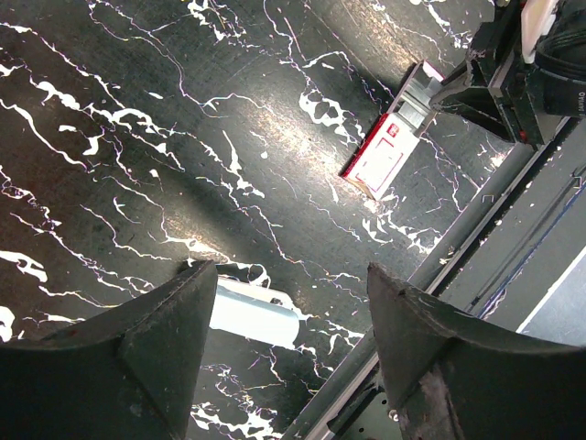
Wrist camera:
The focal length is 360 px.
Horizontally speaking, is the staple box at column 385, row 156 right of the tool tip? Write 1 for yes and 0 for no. 1
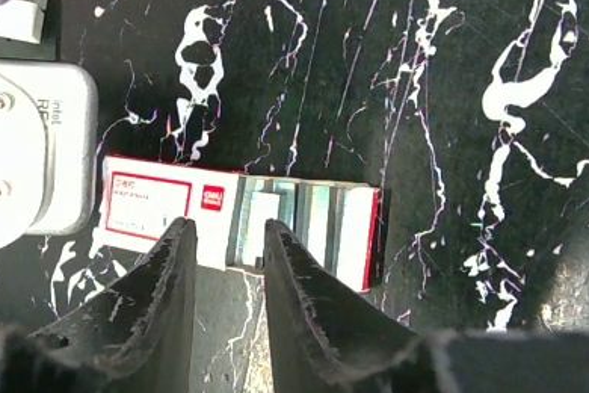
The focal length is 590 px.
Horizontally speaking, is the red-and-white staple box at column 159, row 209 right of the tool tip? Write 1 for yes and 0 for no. 0
